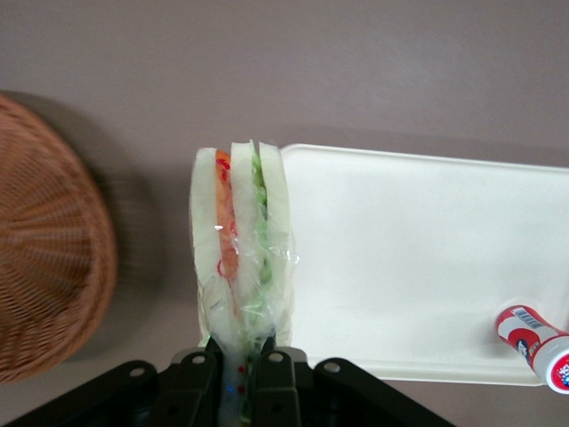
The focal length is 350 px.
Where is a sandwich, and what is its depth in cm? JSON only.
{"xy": [241, 244], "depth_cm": 13.7}
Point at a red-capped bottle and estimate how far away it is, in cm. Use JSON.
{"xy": [537, 345], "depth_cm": 34.3}
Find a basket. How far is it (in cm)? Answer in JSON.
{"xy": [48, 257], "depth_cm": 35.4}
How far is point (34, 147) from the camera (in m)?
0.327
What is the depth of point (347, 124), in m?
0.344
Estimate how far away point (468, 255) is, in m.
0.381
